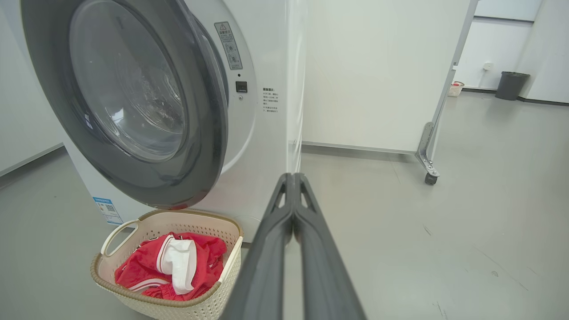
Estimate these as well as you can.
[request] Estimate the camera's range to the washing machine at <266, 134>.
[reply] 17.6 in or so.
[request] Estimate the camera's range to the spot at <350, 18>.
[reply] 32.3 in or so.
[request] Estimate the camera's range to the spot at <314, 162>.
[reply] 44.8 in or so.
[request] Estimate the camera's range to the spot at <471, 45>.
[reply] 102.6 in or so.
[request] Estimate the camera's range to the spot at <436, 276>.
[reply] 23.0 in or so.
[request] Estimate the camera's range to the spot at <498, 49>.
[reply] 101.4 in or so.
